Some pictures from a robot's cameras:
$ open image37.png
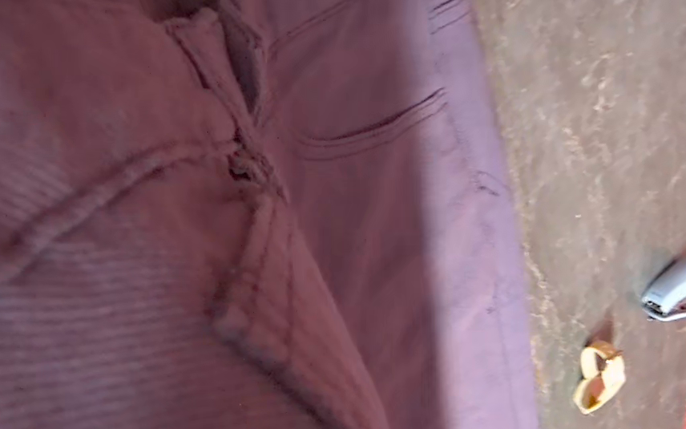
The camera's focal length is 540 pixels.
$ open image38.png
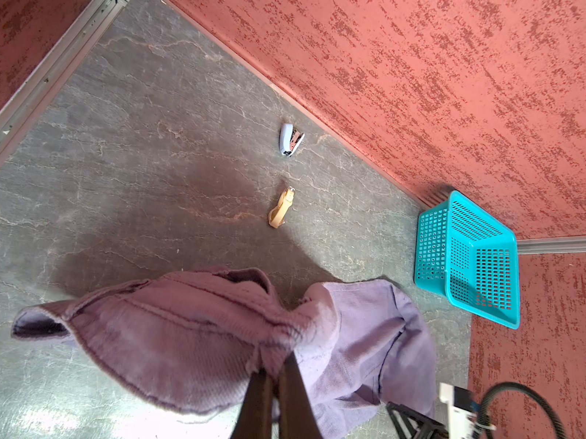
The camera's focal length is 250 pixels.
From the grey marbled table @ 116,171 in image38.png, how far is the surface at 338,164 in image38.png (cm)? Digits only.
44.8
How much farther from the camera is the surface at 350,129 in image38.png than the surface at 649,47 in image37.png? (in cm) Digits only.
22.2
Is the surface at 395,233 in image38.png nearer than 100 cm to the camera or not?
Yes
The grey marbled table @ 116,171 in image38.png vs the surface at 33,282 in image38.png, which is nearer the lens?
surface at 33,282 in image38.png
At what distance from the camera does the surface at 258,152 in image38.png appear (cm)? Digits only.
48.5
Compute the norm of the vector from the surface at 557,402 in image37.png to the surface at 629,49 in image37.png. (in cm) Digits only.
28.0
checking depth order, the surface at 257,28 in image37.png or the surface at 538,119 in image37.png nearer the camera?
surface at 257,28 in image37.png
